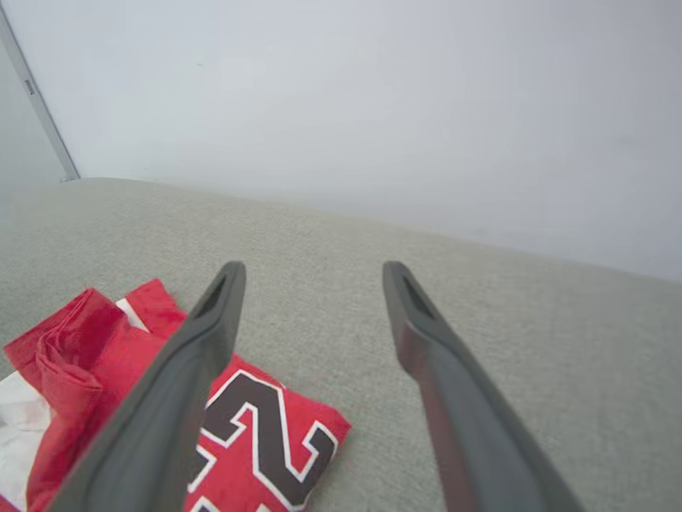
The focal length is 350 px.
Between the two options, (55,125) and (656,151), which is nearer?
(656,151)

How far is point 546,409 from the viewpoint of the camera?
223 millimetres

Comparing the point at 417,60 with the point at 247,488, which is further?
the point at 417,60

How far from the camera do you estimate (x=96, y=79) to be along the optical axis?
2.278 ft

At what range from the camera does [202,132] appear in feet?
2.19

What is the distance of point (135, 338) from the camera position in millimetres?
234

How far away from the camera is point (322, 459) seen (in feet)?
0.60

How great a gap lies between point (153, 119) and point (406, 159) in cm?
53.2

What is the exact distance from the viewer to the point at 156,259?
34.7cm

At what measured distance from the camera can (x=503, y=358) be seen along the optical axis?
10.02 inches

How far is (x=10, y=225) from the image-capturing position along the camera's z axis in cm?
40.9

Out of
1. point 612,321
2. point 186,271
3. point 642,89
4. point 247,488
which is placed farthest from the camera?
point 642,89

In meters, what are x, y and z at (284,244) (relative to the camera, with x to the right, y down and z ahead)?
(-0.062, -0.013, 0.382)

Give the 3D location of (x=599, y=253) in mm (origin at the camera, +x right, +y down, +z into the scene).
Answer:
(376, -4, 533)

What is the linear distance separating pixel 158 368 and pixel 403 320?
0.182 ft

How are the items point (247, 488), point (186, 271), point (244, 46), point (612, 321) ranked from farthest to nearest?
point (244, 46), point (186, 271), point (612, 321), point (247, 488)

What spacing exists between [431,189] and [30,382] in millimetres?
534

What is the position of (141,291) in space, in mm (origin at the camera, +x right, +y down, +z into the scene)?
(-166, 30, 277)

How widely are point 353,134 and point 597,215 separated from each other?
369 mm

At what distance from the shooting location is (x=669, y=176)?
45.5cm

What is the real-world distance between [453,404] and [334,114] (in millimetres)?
552

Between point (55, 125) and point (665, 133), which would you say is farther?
point (55, 125)

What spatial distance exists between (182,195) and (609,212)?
60.0cm
